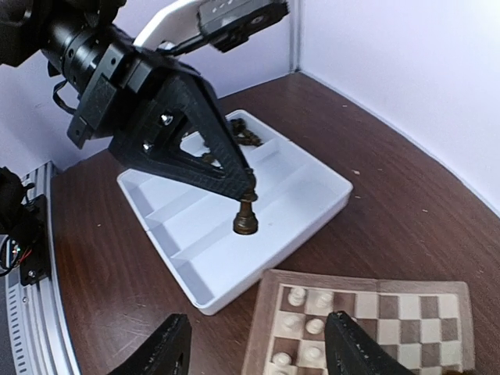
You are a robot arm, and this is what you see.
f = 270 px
What's the distance from my viewpoint to the square wooden chessboard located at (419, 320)?
(A) 100.9 cm
(B) 24.7 cm
(C) 12.2 cm
(D) 49.9 cm
-> (B)
By how much should the gripper move forward to bring its tips level with the white tray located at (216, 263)?
(A) 20.9 cm
(B) 43.6 cm
(C) 189.3 cm
(D) 90.8 cm
-> (A)
To center the gripper on the white tray, go left or right?
(A) right
(B) left
-> (B)
right shift needed to reach the square wooden chessboard?
(A) Yes
(B) No
-> (A)
In the image seen by the wrist camera, must the arm shift upward or downward to aim at the square wooden chessboard?
(A) down
(B) up
-> (A)
